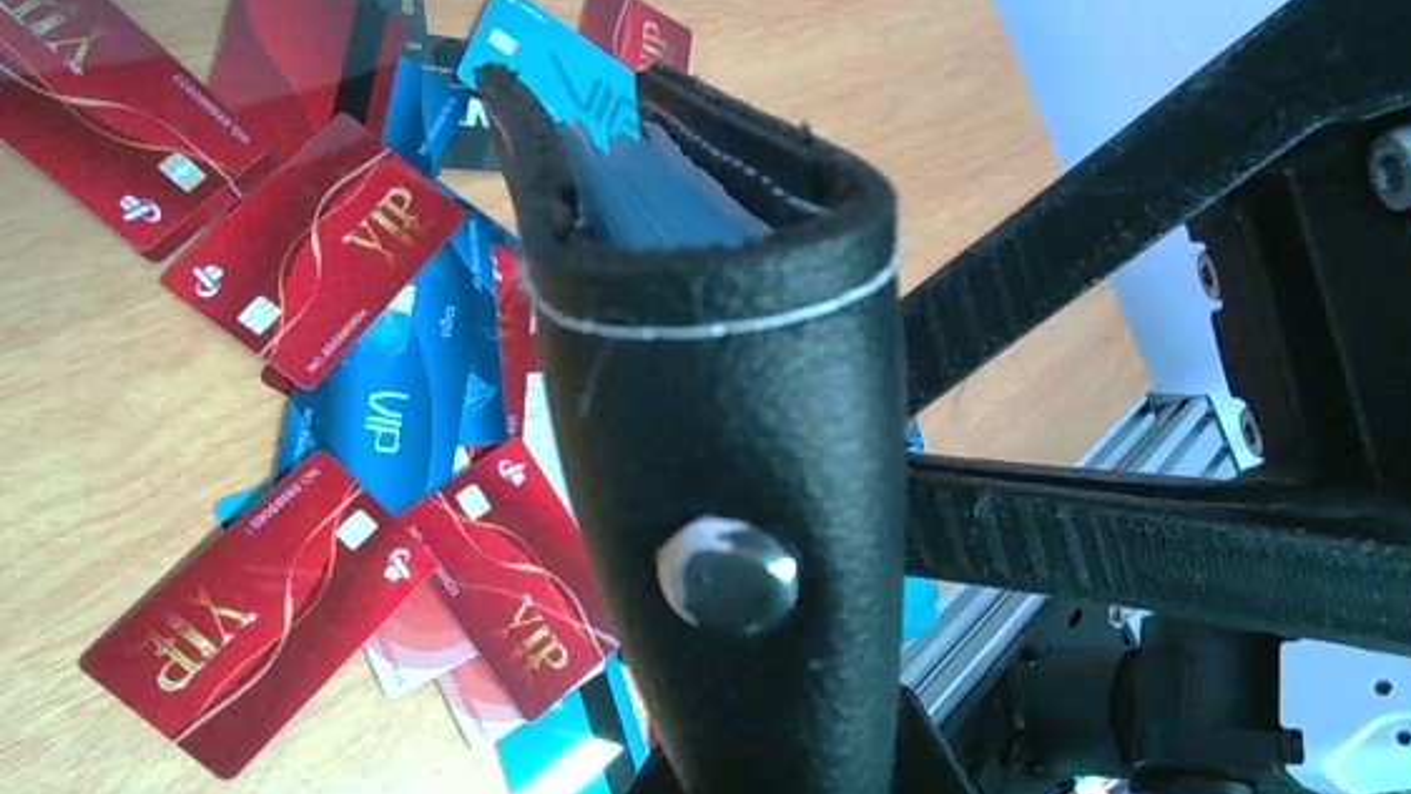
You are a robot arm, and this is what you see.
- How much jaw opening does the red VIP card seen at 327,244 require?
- 5.4 cm
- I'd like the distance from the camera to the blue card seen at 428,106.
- 35.8 cm
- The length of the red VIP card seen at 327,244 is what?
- 8.3 cm
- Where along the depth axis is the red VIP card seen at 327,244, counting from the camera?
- 32.3 cm
